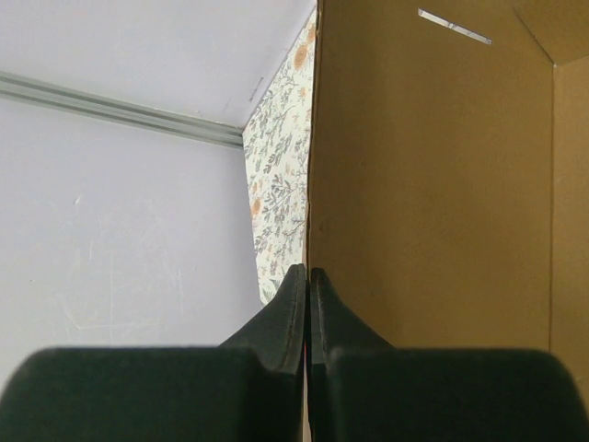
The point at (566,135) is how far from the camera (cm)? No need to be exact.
Around 24 cm.
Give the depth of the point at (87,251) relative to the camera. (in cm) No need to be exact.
Roughly 61 cm.
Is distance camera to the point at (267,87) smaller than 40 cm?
No
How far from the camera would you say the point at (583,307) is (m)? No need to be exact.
Maybe 0.22 m.
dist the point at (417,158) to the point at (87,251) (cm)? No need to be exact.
56 cm
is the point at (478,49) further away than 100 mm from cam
Yes
